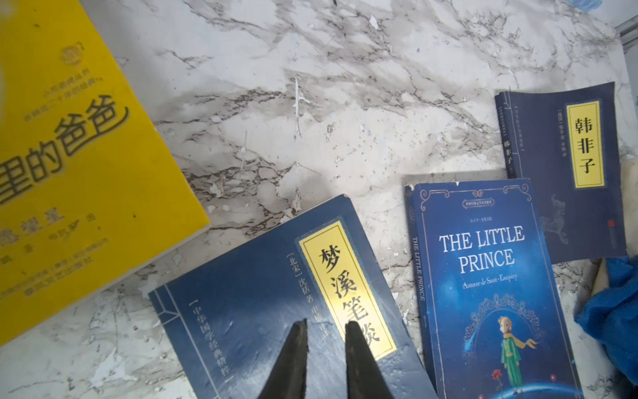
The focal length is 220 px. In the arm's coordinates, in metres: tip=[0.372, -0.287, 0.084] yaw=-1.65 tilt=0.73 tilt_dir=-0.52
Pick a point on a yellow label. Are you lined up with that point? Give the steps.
Yellow label: at (326, 248)
Spot straight below the gripper: (294, 303)
Gap right in the image ~ 0.019 m
Gap up in the image ~ 0.031 m
Image right, in the arm's axes = (cos(yaw), sin(yaw)) = (cos(-1.65), sin(-1.65)) = (-0.079, -0.997)
Image up, in the arm's axes = (-sin(yaw), cos(yaw)) = (0.997, -0.079)
Move = gap right * image right + gap up * image up = 0.019 * (-0.079, -0.997) + 0.031 * (0.997, -0.079) = (0.029, -0.021) m
Goal = tip + move = (0.372, -0.287) + (0.029, -0.021) = (0.401, -0.308) m
Distance to move = sqrt(0.029**2 + (-0.021)**2) = 0.036 m
Lined up (within 0.02 m)? 0.036 >= 0.02, so no
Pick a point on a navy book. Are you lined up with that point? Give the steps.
Navy book: at (306, 272)
Spot straight below the gripper: (294, 303)
Gap right in the image ~ 0.007 m
Gap up in the image ~ 0.018 m
Image right, in the arm's axes = (cos(yaw), sin(yaw)) = (cos(-1.65), sin(-1.65)) = (-0.079, -0.997)
Image up, in the arm's axes = (-sin(yaw), cos(yaw)) = (0.997, -0.079)
Move = gap right * image right + gap up * image up = 0.007 * (-0.079, -0.997) + 0.018 * (0.997, -0.079) = (0.017, -0.008) m
Goal = tip + move = (0.372, -0.287) + (0.017, -0.008) = (0.389, -0.295) m
Distance to move = sqrt(0.017**2 + (-0.008)**2) = 0.019 m
Lined up (within 0.02 m)? 0.019 < 0.02, so yes
